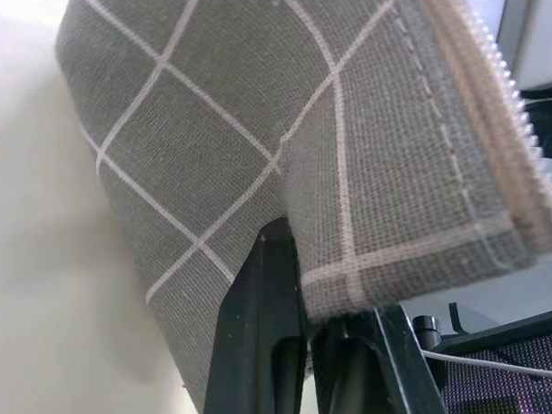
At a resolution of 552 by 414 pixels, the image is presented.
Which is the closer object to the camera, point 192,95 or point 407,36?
point 407,36

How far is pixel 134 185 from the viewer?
11.4cm

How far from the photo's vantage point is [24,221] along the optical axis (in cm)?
12.4

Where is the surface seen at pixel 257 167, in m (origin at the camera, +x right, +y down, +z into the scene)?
(-0.005, -0.010, 0.092)

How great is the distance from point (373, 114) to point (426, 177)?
0.047 ft

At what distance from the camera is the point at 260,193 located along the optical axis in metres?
0.092

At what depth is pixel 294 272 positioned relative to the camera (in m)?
0.064

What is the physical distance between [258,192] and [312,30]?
4.0 cm

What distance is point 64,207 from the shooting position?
0.426 feet

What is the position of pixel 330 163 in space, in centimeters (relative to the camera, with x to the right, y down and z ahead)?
(1.0, -0.8, 6.4)

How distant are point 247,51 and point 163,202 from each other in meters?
0.050

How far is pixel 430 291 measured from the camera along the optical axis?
0.056 m

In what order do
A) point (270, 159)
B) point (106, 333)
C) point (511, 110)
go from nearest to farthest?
point (511, 110), point (270, 159), point (106, 333)

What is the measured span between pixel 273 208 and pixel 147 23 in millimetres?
60

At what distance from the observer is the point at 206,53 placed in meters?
0.091

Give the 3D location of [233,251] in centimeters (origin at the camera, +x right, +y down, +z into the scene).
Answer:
(-1.1, 1.2, 9.6)

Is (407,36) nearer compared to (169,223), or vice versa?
(407,36)

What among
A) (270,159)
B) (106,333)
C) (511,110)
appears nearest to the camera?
(511,110)

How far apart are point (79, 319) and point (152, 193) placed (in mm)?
53

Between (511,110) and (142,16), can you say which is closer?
(511,110)

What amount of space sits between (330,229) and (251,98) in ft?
0.150

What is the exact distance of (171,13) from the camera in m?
0.089

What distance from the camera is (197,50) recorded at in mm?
92
